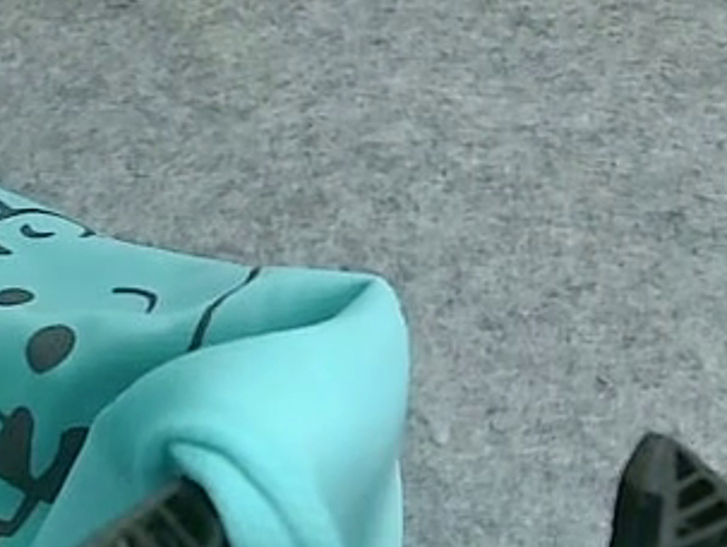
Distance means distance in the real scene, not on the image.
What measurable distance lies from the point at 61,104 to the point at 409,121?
100 millimetres

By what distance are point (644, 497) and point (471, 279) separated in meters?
0.173

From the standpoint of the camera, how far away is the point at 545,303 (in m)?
0.281

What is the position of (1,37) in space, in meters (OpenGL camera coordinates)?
(-0.108, 0.070, -0.327)

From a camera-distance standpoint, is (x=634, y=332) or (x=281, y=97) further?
(x=281, y=97)

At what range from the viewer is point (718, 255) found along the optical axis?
288mm

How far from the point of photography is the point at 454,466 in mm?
260

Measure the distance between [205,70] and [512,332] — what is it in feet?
0.395

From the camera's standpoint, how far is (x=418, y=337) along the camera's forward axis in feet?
0.910

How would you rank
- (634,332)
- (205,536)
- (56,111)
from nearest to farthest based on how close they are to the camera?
1. (205,536)
2. (634,332)
3. (56,111)

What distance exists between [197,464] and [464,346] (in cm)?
16.2

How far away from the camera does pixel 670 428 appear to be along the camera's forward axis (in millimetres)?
264

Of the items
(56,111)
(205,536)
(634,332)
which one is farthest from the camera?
(56,111)

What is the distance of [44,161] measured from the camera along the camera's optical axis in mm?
304

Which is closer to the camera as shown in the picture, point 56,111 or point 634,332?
point 634,332

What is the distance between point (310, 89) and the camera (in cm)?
31.6

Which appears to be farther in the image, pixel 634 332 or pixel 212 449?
pixel 634 332

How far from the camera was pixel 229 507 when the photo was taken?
0.379ft

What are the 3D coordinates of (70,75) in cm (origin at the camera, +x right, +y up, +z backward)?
(-8.5, 5.8, -31.9)

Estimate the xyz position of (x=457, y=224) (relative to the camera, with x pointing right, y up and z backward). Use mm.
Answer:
(25, 13, -293)

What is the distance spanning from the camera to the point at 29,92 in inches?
12.46

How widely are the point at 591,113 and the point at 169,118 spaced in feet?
0.397
